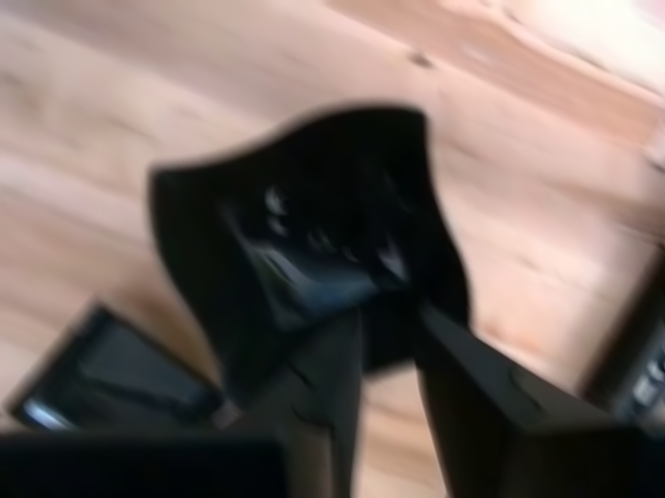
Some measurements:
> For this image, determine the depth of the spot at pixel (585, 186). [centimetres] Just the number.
16.9
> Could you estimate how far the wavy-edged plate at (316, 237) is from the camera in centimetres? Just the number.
16.8
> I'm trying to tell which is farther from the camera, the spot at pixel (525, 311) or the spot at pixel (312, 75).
spot at pixel (525, 311)
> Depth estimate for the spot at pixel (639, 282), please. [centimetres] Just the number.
17.9
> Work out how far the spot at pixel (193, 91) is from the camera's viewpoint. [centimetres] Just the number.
15.8
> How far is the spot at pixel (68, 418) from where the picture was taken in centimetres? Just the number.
17.9
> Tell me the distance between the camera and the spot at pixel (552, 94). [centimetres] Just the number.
16.0
